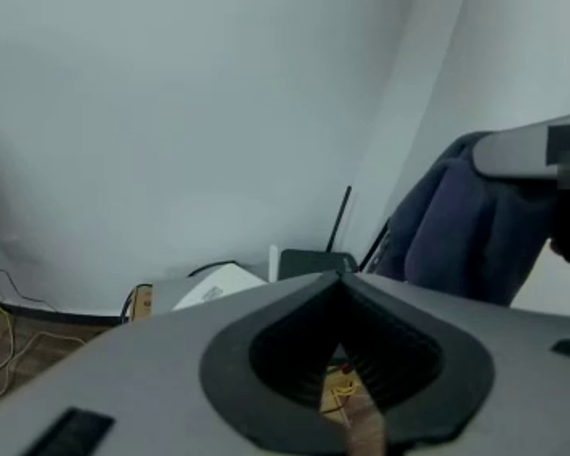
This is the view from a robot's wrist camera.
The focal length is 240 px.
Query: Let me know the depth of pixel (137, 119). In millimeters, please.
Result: It's about 343mm away.
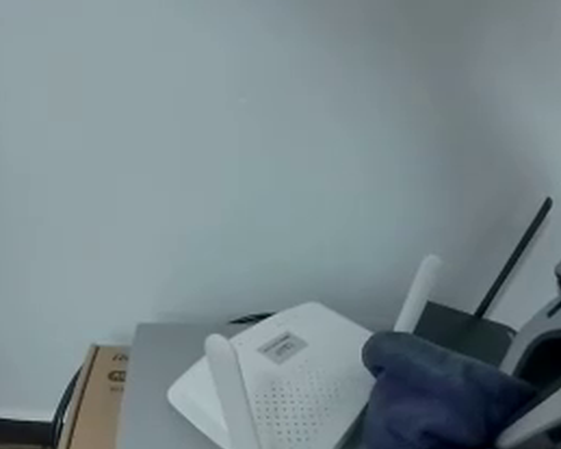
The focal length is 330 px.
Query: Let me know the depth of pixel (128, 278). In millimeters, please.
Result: It's about 376mm away.
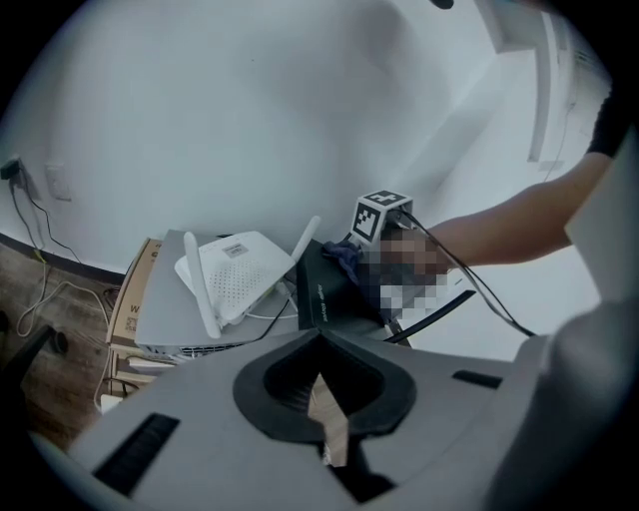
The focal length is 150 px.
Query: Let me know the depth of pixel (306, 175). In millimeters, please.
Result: It's about 302mm away.
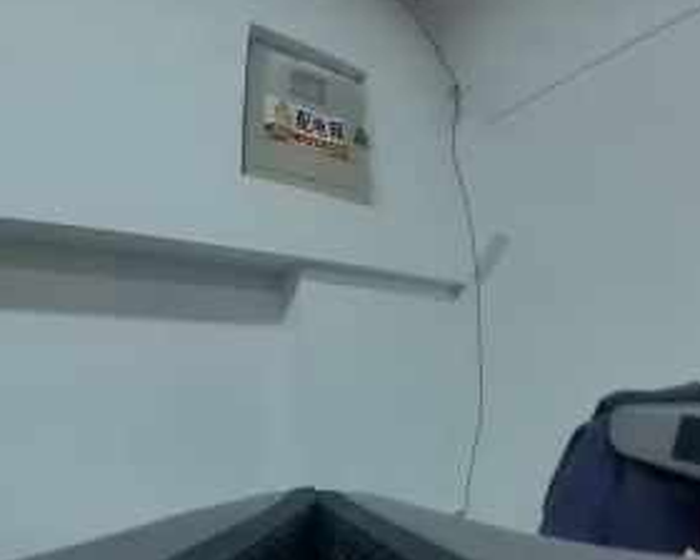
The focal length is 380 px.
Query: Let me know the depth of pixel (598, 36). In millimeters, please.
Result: It's about 1111mm away.
